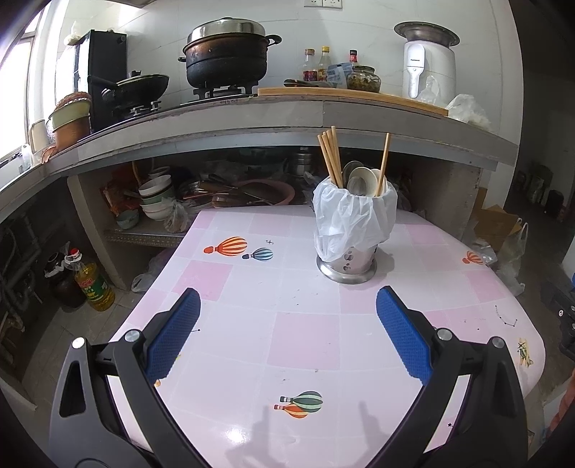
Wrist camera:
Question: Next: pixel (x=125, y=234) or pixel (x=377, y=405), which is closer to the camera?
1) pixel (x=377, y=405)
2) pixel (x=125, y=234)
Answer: 1

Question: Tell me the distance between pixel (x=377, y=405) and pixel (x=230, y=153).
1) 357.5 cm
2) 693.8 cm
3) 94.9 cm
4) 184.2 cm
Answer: 3

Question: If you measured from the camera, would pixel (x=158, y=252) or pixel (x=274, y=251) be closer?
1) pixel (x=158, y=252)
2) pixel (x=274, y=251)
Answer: 2

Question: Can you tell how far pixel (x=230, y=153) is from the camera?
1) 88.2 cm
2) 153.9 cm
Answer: 1

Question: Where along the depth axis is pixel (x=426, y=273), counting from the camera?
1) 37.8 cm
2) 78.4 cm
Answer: 1

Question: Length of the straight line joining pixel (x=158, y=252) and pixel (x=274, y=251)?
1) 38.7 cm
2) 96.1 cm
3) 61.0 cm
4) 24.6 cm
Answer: 2

